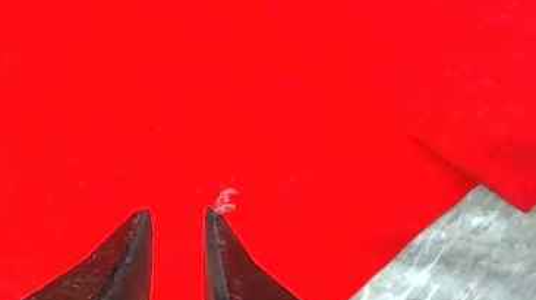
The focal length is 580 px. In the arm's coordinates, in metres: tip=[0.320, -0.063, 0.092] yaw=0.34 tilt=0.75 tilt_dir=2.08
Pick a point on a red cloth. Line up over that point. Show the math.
Red cloth: at (10, 27)
Going straight down, the gripper lands at: (216, 172)
Gap right in the image: about -0.083 m
Gap up in the image: about 0.058 m
Image right, in the arm's axes = (cos(yaw), sin(yaw)) = (cos(0.34), sin(0.34)) = (0.943, 0.333)
Image up, in the arm's axes = (-sin(yaw), cos(yaw)) = (-0.333, 0.943)
Move = gap right * image right + gap up * image up = -0.083 * (0.943, 0.333) + 0.058 * (-0.333, 0.943) = (-0.098, 0.027) m
Goal = tip + move = (0.320, -0.063) + (-0.098, 0.027) = (0.222, -0.036) m
Distance to move = sqrt((-0.098)^2 + 0.027^2) = 0.102 m
Lined up before moving (within 0.02 m)? 0.102 >= 0.02, so no
